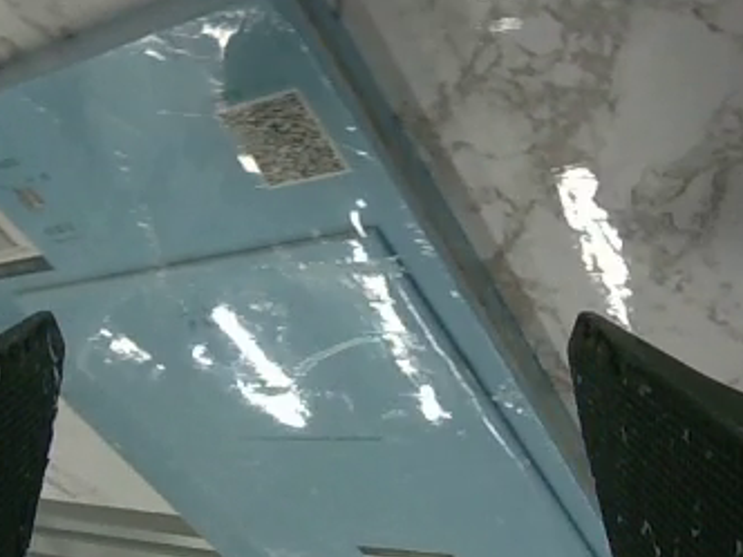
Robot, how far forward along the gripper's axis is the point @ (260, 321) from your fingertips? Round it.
Approximately 1 in.
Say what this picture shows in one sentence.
A glossy light blue, flat-sided object, possibly a package, with a small speckled square on it lies on a marbled surface between two dark gripper fingers.
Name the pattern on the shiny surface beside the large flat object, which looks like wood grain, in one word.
Marbled
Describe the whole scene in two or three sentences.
A large, shiny light blue object with a rectangular panel outline and a code-like speckled square takes up much of the view, tilted at an angle. It rests on a glossy white surface with grey-brown marbling, and bright streaks of light reflect off both. Dark, textured gripper fingers come in from the left and right edges.
